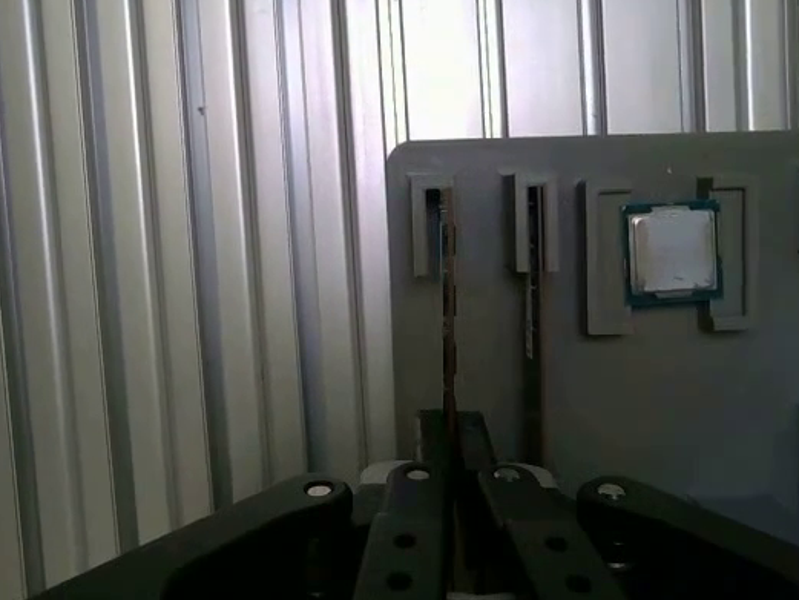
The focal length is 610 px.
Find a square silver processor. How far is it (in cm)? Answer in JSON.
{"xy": [672, 237], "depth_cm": 22.0}
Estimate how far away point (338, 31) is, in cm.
23.6
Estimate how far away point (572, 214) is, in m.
0.229
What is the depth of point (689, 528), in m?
0.091
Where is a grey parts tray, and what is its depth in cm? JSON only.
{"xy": [683, 398], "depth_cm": 23.4}
